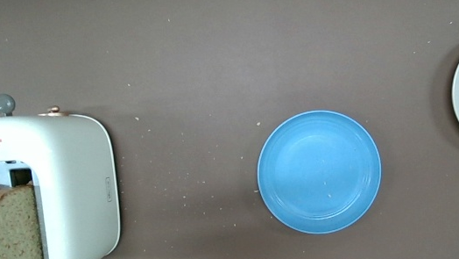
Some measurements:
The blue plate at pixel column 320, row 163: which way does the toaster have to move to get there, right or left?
right
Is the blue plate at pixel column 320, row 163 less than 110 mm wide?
no
